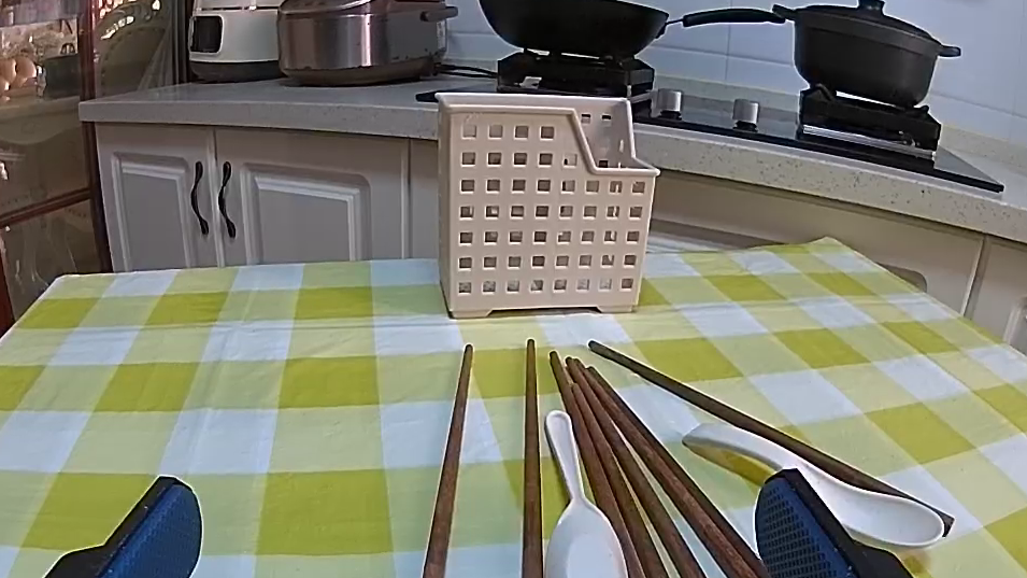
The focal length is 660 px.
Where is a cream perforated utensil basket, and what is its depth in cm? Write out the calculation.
Pixel: (543, 181)
Endpoints: (440, 205), (652, 202)
Size in the image = sqrt((652 - 440)^2 + (205 - 202)^2) = 212 px
Physical size ≈ 14.6 cm
Depth = focal length * physical size / size in the image = 660 * 14.6 / 212 = 45.5 cm
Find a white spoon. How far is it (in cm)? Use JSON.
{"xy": [585, 561], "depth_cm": 22.9}
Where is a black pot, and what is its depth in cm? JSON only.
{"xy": [849, 51], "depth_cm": 76.1}
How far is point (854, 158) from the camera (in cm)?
68.5
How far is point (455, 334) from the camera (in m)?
0.442
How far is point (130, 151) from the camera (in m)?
1.128
